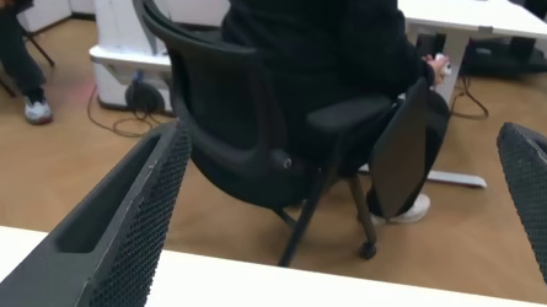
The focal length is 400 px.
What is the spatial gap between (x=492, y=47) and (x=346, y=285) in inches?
115.27

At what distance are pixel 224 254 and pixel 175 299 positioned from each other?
996 mm

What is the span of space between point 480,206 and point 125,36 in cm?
176.4

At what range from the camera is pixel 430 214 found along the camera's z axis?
1506 millimetres

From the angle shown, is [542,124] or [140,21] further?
[542,124]

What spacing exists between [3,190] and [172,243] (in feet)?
2.355

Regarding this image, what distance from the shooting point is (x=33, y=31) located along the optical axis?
3.016 m

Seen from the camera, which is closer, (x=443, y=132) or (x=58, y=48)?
(x=443, y=132)

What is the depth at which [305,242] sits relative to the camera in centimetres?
139.6

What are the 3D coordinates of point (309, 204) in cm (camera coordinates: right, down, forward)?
(8.2, 11.3, 88.6)

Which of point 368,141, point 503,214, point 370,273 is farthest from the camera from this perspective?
point 503,214

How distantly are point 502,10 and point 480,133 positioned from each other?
2.626 ft

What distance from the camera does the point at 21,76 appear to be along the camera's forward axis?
1.941m

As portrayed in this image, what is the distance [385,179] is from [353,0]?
0.413m

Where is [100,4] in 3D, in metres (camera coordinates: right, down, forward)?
(-0.778, -0.678, 1.885)

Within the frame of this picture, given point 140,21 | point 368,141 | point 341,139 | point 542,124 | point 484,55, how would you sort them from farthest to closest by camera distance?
point 484,55
point 542,124
point 140,21
point 368,141
point 341,139

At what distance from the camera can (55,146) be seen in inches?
72.43

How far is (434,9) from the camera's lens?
1360 millimetres

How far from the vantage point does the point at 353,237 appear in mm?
1404

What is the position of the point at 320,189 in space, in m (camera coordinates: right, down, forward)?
(0.104, 0.079, 0.865)

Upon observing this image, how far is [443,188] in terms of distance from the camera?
1.637 m

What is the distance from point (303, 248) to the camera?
137.4 cm

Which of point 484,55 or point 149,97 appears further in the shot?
point 484,55
